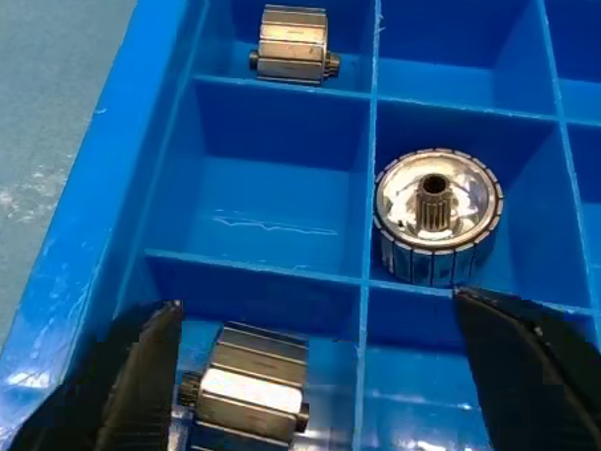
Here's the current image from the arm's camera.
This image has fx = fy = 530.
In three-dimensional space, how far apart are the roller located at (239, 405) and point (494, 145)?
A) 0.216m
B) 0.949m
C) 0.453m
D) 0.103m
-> D)
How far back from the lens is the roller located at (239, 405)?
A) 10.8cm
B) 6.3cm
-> A)
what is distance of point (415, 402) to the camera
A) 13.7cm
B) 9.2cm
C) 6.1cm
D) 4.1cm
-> A)
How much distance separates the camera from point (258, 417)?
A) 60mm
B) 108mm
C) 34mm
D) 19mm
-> B)
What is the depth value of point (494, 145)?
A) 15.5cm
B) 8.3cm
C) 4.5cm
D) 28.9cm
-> A)
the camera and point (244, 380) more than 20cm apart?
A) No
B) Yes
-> A)
